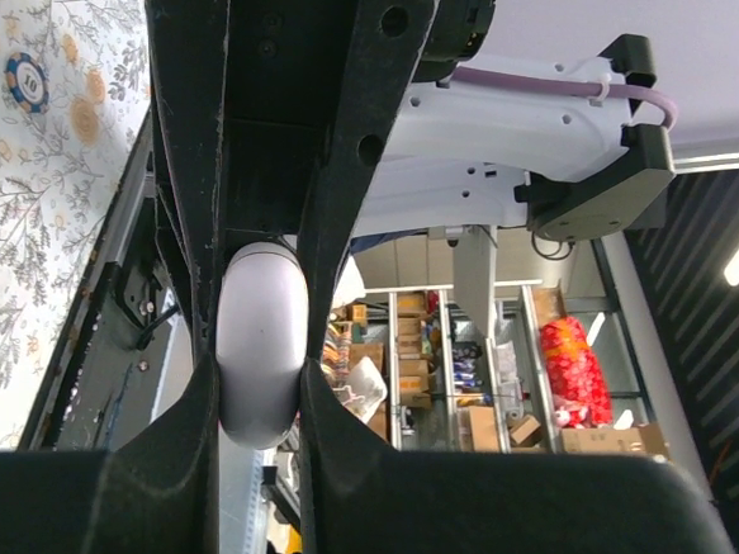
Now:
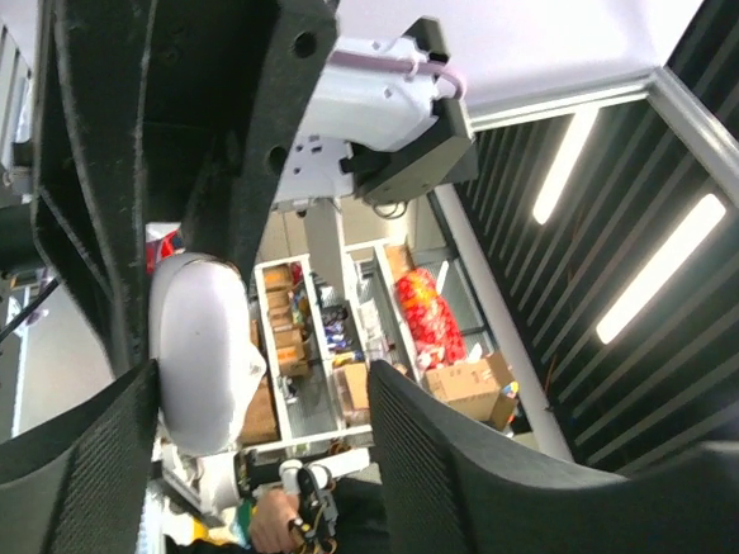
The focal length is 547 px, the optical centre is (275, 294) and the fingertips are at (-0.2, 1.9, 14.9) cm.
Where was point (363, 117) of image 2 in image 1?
[535, 144]
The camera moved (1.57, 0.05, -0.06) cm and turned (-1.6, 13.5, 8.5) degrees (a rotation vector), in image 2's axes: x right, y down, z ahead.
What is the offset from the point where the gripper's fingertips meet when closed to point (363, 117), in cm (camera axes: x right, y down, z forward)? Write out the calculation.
In image 1: (535, 144)
Lens distortion: small
Corrected for the turn = (535, 144) rotated by (1.6, -13.5, -8.5) degrees = (369, 114)
Disparity in x = 369 - 363 = 6 px, too small to triangulate
Depth ≈ 35.0 cm
Right of the camera = (x - centre x) * depth / focal length = (363 - 275) * 35.0 / 547 = 5.6 cm
Down from the camera = (y - centre y) * depth / focal length = (117 - 294) * 35.0 / 547 = -11.3 cm
Offset = (right, down, depth) - fingertips = (5.6, -11.3, 35.0) - (-0.2, 1.9, 14.9) = (5.8, -13.2, 20.1) cm
Would the fingertips close on that exact spot? no
